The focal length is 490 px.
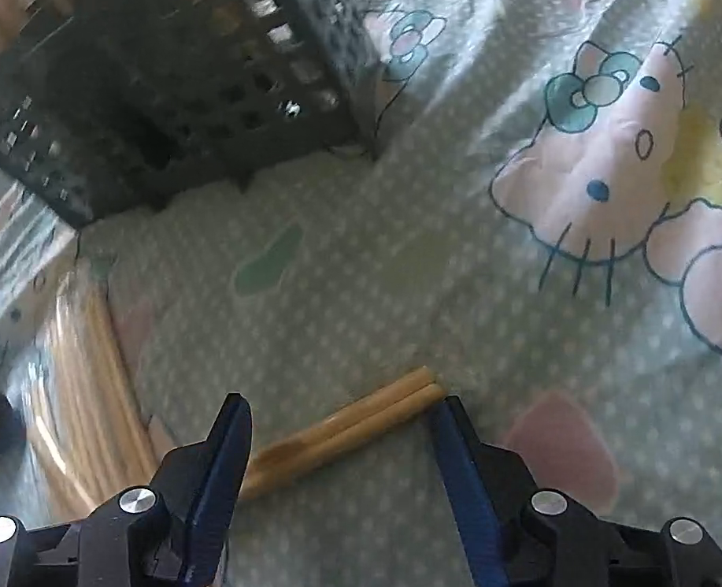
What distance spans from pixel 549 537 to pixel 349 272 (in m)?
0.099

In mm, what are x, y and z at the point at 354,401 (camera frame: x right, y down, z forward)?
(-2, 29, 128)

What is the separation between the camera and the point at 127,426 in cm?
15.4

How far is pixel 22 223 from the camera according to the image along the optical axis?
266 millimetres

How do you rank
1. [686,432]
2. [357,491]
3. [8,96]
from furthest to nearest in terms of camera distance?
[8,96], [357,491], [686,432]

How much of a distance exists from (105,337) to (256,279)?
0.074 meters

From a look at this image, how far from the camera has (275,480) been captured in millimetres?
123

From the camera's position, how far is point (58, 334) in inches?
7.63

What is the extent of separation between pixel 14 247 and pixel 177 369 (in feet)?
0.650

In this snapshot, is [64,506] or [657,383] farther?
[64,506]

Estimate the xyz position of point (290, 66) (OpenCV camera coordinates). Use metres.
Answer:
(-0.022, -0.072, 0.141)

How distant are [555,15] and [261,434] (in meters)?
0.195

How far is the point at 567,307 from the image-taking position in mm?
118

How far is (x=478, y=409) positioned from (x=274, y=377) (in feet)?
0.200

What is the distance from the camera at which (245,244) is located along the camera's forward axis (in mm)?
173

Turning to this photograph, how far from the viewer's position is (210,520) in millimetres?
81

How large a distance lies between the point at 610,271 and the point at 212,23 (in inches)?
5.29

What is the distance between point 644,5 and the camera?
150 mm

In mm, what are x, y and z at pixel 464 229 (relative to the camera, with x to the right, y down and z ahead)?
(31, -19, 139)

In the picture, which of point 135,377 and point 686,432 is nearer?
point 686,432

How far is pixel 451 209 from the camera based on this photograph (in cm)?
14.4

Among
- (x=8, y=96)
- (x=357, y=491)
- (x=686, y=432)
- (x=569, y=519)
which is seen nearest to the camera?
(x=569, y=519)

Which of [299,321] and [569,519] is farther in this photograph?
[299,321]
